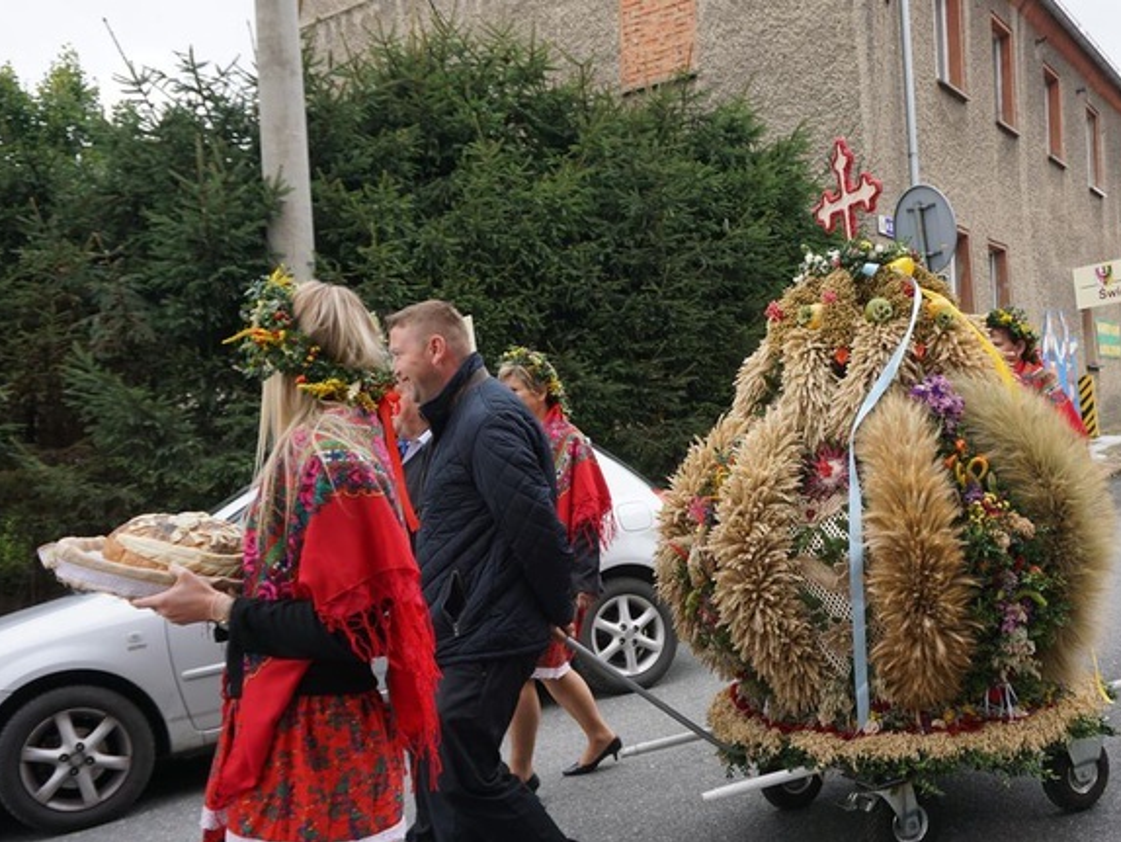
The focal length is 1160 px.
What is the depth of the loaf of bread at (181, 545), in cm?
240.8
